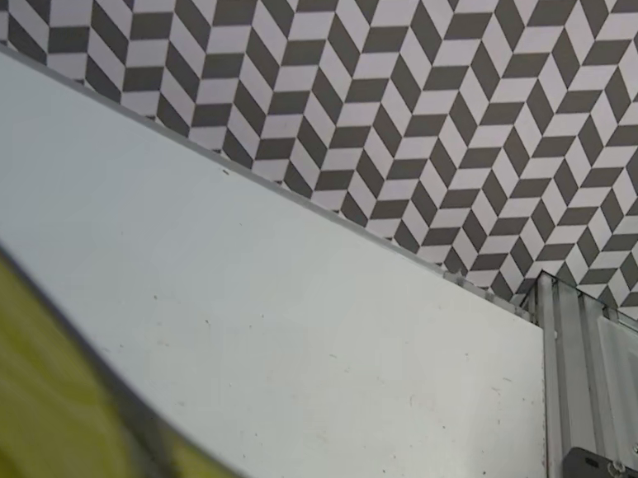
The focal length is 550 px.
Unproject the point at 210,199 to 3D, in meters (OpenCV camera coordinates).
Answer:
(-0.064, -0.022, 0.424)

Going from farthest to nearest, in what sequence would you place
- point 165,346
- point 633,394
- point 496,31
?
point 496,31 > point 633,394 > point 165,346

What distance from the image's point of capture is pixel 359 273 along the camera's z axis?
16.47 inches

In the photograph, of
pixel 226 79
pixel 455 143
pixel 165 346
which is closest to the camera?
pixel 165 346

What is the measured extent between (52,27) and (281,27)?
0.581ft

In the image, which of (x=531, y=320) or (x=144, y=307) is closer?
(x=144, y=307)

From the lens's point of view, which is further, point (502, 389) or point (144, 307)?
point (502, 389)

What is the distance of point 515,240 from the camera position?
1.679ft

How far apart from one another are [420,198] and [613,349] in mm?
222

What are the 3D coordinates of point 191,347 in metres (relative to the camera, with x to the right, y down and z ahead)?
(-0.060, 0.054, 0.321)

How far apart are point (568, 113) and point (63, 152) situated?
14.01 inches

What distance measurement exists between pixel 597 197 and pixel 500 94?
12.6 cm

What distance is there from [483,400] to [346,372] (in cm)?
9.4

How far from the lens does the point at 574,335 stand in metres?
0.441

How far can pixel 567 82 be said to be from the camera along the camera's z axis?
0.439 metres

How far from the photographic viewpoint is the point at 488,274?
1.753 feet

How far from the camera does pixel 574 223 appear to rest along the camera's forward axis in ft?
1.601

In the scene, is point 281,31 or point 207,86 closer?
point 281,31

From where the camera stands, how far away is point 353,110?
1.664 ft

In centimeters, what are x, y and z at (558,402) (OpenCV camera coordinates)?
(17.1, 11.2, 37.1)

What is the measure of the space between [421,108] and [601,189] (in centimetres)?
17.5

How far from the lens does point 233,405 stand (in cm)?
29.8

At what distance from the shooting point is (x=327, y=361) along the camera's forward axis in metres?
0.341
